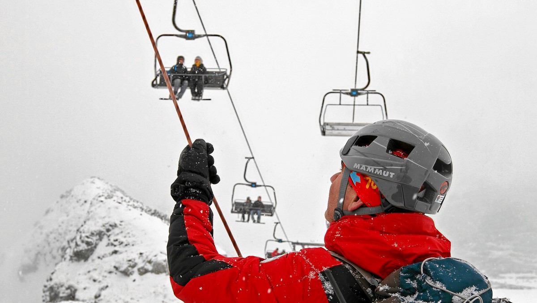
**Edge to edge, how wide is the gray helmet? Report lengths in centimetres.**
About 22 centimetres

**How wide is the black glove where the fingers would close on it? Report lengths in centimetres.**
About 11 centimetres

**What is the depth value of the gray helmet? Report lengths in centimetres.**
About 129 centimetres

